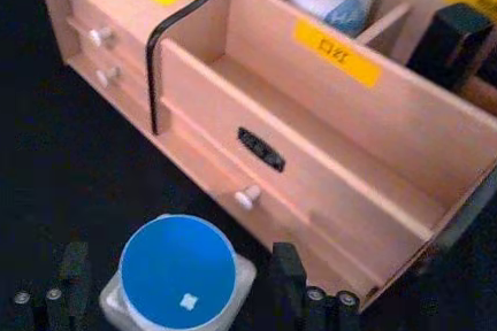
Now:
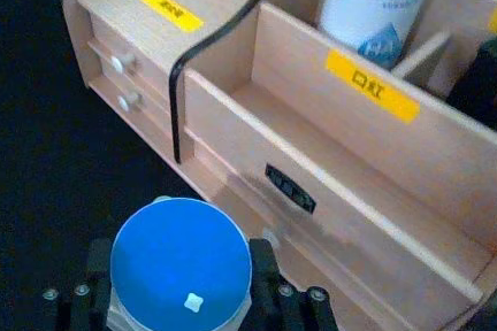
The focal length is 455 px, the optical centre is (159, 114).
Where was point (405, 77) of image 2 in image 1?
[368, 44]
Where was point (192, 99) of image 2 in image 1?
[169, 69]
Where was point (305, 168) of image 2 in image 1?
[274, 127]
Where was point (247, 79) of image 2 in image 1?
[222, 53]
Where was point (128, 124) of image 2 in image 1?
[106, 99]
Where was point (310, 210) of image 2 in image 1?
[279, 169]
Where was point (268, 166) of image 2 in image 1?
[241, 129]
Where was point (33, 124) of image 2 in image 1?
[13, 100]
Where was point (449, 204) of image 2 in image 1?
[407, 162]
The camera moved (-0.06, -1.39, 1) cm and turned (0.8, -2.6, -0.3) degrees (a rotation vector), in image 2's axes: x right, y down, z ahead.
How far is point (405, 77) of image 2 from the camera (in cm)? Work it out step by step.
Same point in image 1: (368, 44)
Lens distortion: small
Corrected for the turn = (368, 44) rotated by (-0.8, 2.6, 0.3) degrees = (393, 50)
Disparity in y = 50 − 77 = -27 px
Pixels from centre = 50 − 114 = -64 px
Depth = (focal length × move down − pixels from centre × move ahead) / disparity = (455 × (-1.39) − (-64) × 1) / (-27) = (-632.45 − (-64)) / (-27) = -568.45 / (-27) = 21.1 cm
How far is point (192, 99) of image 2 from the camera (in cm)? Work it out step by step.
Same point in image 1: (169, 69)
Lens distortion: small
Corrected for the turn = (169, 69) rotated by (-0.8, 2.6, 0.3) degrees = (190, 75)
Disparity in y = 75 − 99 = -24 px
Pixels from centre = 75 − 114 = -39 px
Depth = (focal length × move down − pixels from centre × move ahead) / disparity = (455 × (-1.39) − (-39) × 1) / (-24) = (-632.45 − (-39)) / (-24) = -593.45 / (-24) = 24.7 cm
